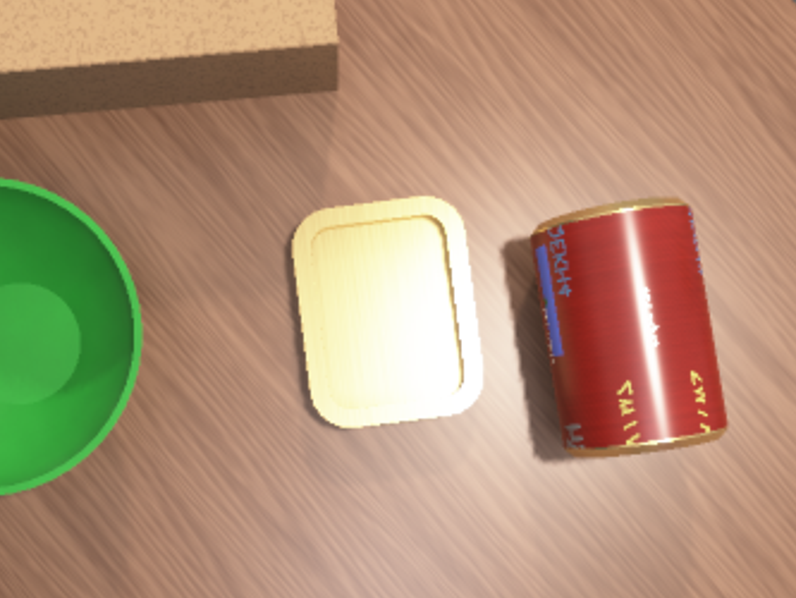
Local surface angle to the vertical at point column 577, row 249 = 49 deg
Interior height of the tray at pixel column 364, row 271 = 0.010 m
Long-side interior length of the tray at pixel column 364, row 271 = 0.089 m
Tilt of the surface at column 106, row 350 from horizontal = 51 deg
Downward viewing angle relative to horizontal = 83 deg
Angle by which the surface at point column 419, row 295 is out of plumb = 90 deg
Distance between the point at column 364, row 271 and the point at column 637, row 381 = 0.144 m
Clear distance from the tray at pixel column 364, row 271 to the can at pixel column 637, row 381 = 0.031 m
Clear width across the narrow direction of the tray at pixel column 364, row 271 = 0.067 m
